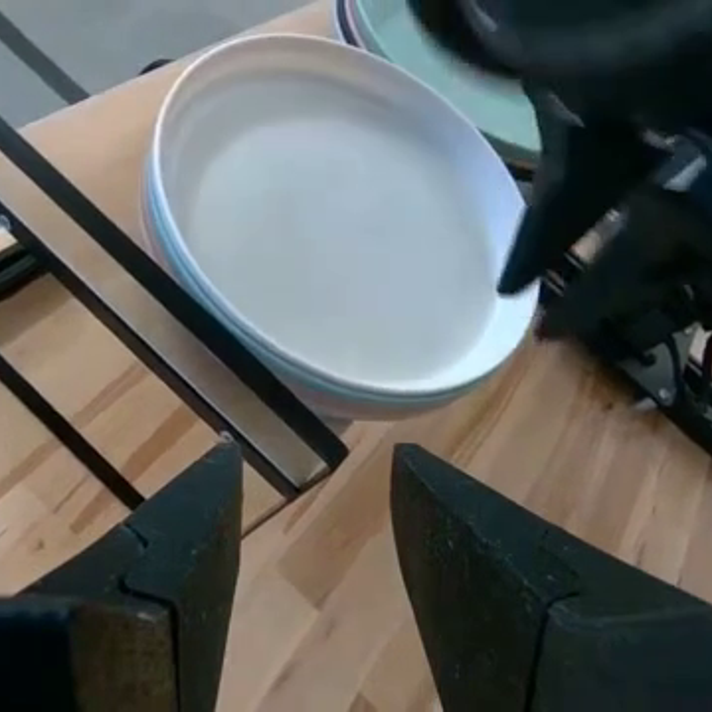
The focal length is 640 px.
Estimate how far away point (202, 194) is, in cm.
26.7
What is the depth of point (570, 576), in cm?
6.3
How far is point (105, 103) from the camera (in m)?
0.31
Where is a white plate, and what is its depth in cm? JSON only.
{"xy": [339, 198], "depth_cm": 30.0}
